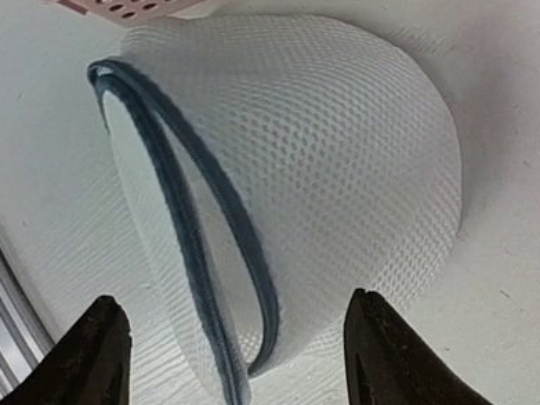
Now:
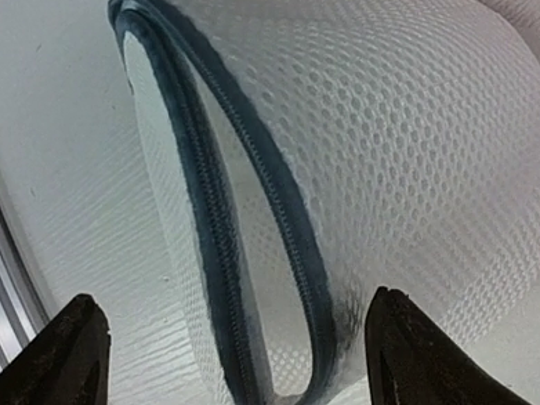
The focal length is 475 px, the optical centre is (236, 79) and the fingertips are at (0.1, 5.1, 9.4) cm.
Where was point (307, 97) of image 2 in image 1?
[240, 133]
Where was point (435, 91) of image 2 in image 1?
[338, 119]
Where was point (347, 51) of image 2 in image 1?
[269, 97]
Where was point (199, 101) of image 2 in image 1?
[168, 142]
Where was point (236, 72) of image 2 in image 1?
[190, 120]
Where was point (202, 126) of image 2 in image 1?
[171, 158]
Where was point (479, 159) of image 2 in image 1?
[380, 162]
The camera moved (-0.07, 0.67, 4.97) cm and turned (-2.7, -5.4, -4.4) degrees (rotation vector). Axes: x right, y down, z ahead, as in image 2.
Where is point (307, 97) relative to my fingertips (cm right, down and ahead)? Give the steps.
In image 1: (240, 133)
Lens distortion: small
Corrected for the turn = (240, 133) rotated by (2.7, 5.4, 4.4) degrees = (281, 113)
Disparity in x = 281 − 307 = -26 px
Pixels from centre = 281 − 236 = 45 px
Depth = (focal length × move right − pixels from centre × move ahead) ÷ disparity = (475 × (-0.07) − 45 × 4.97) ÷ (-26) = (-33.25 − 223.65) ÷ (-26) = -256.9 ÷ (-26) = 9.9 cm
Right of the camera = (x − centre x) × depth ÷ focal length = (307 − 236) × 9.9 ÷ 475 = 1.5 cm
Down from the camera = (y − centre y) × depth ÷ focal length = (97 − 79) × 9.9 ÷ 475 = 0.4 cm
From the fingertips = (right, down, depth) − fingertips = (1.5, 0.4, 9.9) − (0.1, 5.1, 9.4) = (1.4, -4.7, 0.5) cm
Between the fingers? no
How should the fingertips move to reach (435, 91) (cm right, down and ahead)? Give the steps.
In image 1: (338, 119)
Lens distortion: too large to triangulate
Estimated depth ≈ 12.0 cm
Right of the camera ≈ 5.3 cm
Down from the camera ≈ 0.3 cm
From the fingertips = (right, down, depth) − fingertips = (5.3, 0.3, 12.0) − (0.1, 5.1, 9.4) = (5.2, -4.8, 2.6) cm
Between the fingers? no
